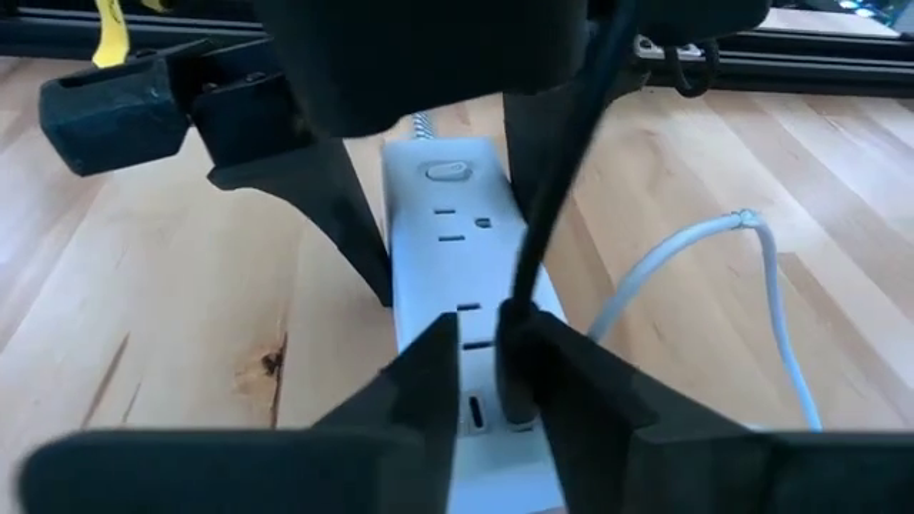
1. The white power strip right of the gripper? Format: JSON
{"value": false}
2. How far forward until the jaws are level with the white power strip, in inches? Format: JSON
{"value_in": 2.4}
